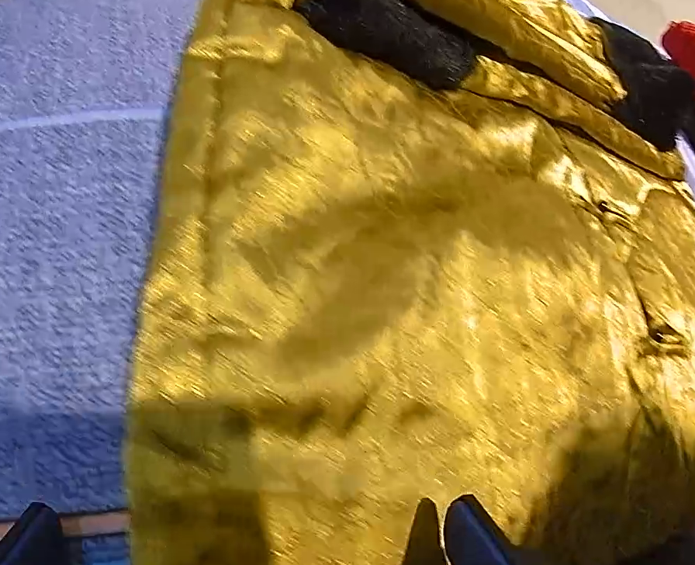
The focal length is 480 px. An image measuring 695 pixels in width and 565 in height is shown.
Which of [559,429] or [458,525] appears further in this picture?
[559,429]

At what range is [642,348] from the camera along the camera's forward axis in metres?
0.228

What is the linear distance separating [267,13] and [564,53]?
0.235 meters

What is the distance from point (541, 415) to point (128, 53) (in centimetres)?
23.5

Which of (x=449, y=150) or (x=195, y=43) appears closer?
(x=195, y=43)

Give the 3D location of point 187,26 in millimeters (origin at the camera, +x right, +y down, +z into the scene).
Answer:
(-73, -134, 209)

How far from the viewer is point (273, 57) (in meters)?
0.178

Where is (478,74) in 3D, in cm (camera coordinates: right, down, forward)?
(8.5, -12.9, 26.7)

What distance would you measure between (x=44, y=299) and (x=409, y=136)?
15.9 centimetres

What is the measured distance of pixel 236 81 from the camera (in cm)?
16.4

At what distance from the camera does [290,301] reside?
13.7 cm

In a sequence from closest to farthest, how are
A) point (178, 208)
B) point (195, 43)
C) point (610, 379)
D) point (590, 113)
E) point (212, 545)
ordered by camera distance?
point (212, 545), point (178, 208), point (195, 43), point (610, 379), point (590, 113)

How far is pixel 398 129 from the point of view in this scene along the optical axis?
7.98 inches

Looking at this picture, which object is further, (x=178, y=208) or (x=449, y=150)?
(x=449, y=150)

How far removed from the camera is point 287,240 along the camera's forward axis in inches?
5.73

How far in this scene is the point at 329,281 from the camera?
14.7 cm

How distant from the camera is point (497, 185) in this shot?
22.3cm

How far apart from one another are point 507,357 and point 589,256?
0.104 metres

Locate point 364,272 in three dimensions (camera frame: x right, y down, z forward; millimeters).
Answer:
(5, -3, 155)

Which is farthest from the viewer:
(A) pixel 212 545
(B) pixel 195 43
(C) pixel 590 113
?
(C) pixel 590 113

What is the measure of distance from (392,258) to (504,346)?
0.055 metres

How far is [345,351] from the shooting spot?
0.447 ft

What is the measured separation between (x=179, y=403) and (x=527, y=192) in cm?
19.9
